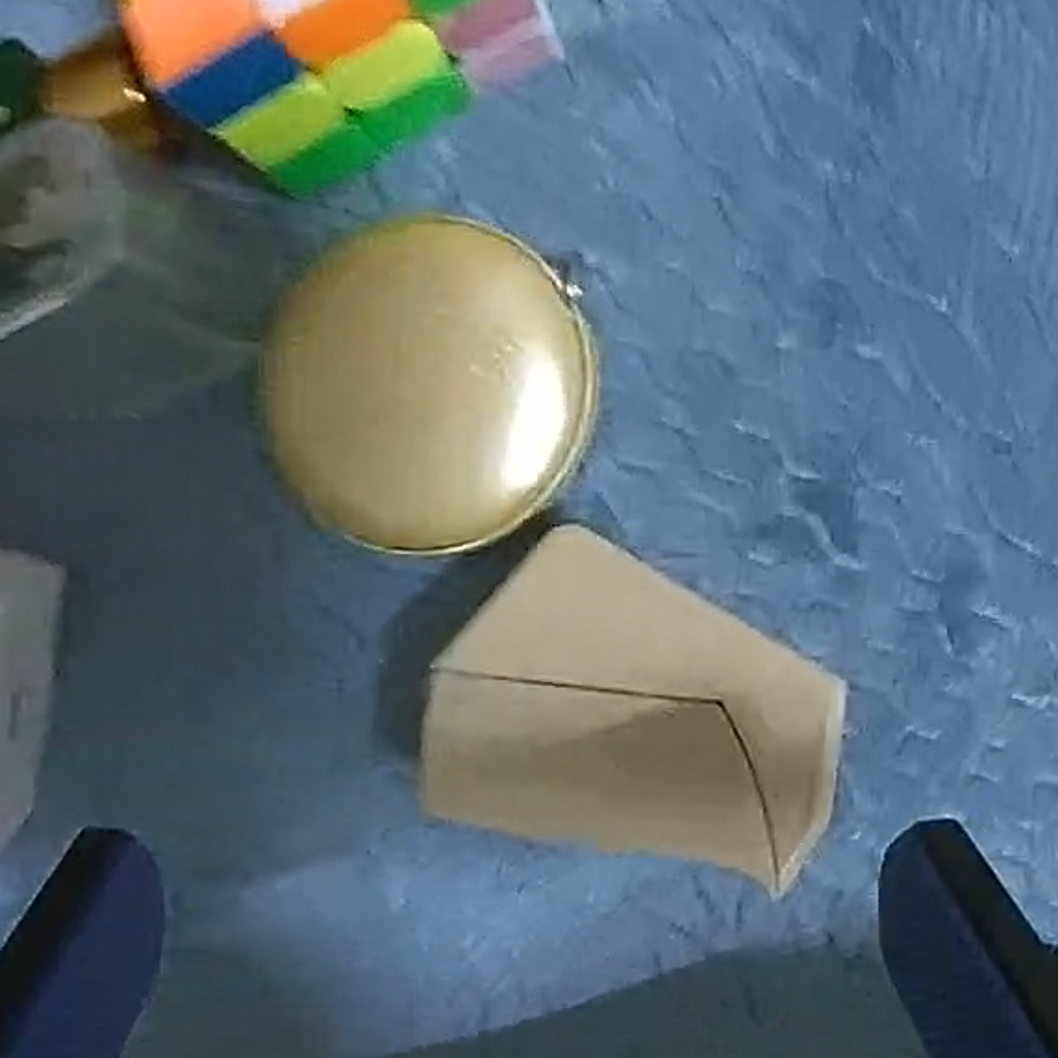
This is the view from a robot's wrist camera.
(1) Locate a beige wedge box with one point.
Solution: (621,730)
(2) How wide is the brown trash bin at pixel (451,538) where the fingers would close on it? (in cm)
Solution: This photo doesn't show any brown trash bin.
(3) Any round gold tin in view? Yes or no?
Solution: yes
